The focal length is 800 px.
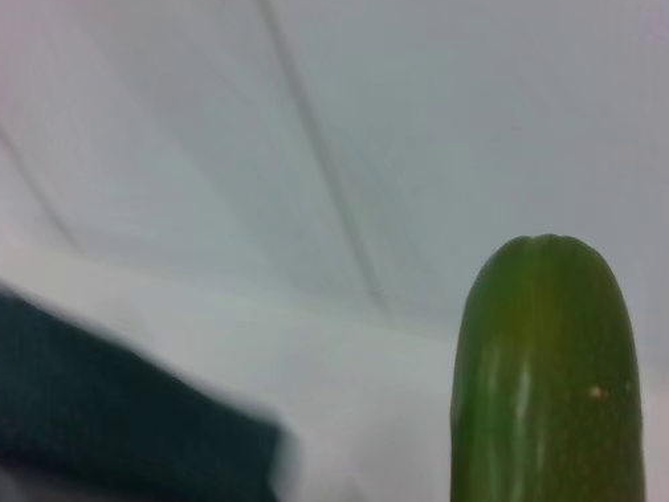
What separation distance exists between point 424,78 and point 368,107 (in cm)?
4.4

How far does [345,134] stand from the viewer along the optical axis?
0.45 m

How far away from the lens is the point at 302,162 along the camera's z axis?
490 millimetres

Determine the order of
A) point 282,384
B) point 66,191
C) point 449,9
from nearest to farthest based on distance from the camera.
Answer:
point 449,9, point 282,384, point 66,191

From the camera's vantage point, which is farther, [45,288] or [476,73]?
[45,288]

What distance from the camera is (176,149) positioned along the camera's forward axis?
555 mm

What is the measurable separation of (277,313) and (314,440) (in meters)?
0.12

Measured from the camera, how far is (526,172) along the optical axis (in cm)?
39.9

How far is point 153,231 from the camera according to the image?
0.65 meters

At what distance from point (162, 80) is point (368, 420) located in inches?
9.65

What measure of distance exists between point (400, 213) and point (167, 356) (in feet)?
0.63

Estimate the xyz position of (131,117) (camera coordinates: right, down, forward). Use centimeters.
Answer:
(-13.8, -9.1, 55.6)

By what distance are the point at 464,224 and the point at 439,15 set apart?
0.421 ft

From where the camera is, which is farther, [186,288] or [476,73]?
[186,288]

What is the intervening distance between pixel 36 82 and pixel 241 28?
0.23 m

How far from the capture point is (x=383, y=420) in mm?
448

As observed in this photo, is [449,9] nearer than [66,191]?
Yes

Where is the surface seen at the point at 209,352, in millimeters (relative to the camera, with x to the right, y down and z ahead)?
(-83, 68, 536)

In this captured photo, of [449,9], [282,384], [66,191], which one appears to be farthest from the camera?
[66,191]

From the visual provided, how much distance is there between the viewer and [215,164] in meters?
0.54

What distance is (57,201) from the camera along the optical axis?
71.3 centimetres

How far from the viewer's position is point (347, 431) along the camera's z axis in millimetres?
450

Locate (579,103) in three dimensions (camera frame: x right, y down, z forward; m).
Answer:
(0.108, -0.065, 0.355)
